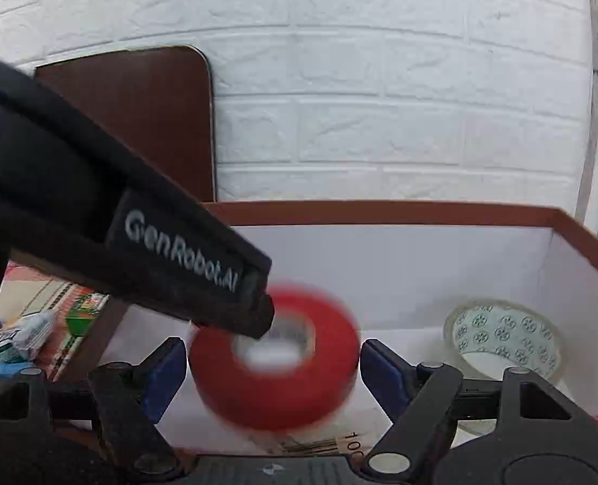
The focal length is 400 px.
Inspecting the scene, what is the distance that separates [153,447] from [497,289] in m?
0.285

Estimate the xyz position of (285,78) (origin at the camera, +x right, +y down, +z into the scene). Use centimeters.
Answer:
(-1.3, -17.3, 39.5)

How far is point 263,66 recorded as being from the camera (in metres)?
0.389

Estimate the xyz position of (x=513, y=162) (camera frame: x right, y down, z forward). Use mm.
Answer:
(264, -99, 433)

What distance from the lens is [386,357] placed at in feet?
0.383

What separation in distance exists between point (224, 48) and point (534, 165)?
0.393 meters

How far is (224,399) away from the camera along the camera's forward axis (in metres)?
0.129

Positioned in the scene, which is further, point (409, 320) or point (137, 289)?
point (409, 320)

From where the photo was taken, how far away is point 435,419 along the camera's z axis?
6.9 cm

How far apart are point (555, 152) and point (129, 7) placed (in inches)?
21.22

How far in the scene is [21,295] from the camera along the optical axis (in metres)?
0.345

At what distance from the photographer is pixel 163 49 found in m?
0.358

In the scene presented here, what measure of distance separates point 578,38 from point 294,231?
45.9cm

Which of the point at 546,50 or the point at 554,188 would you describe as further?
the point at 554,188

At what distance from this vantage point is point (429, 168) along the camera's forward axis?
436mm

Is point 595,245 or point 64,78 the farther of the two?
point 64,78

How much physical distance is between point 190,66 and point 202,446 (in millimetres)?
343

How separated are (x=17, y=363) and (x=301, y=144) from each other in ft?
1.139

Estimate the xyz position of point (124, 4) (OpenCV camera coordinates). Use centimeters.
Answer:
(-18.8, -26.5, 35.1)

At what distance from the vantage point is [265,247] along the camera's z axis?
267 mm

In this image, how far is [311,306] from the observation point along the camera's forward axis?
157mm

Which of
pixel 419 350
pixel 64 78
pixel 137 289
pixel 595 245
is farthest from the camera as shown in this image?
pixel 64 78

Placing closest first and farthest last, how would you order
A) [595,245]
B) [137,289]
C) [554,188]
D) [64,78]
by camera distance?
[137,289], [595,245], [64,78], [554,188]
